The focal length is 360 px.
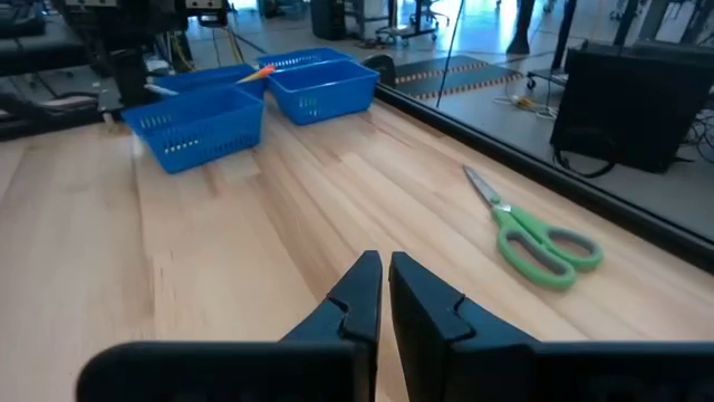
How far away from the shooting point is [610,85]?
1.835 meters

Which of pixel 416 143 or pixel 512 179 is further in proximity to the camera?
pixel 416 143

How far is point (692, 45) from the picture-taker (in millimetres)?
1829

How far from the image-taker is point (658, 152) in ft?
6.040

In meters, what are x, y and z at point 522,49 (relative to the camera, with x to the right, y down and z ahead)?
(1.849, -1.673, 3.921)

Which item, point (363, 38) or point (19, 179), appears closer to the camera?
point (19, 179)

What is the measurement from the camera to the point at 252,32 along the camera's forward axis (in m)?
4.875

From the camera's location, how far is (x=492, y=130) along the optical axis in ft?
8.074

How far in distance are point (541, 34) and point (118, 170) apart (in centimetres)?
490.9

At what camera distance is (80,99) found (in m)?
0.616

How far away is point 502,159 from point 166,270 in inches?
14.72

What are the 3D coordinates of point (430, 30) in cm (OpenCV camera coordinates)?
(100.0, -224.2, 468.9)

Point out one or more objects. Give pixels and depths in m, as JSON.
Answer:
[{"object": "orange pencil", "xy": [257, 75], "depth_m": 0.550}]

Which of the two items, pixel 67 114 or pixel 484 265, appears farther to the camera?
pixel 67 114

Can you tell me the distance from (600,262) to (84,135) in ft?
2.223

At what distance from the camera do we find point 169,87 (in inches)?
23.32

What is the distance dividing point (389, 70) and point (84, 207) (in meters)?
0.549

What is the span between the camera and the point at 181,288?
0.289 meters
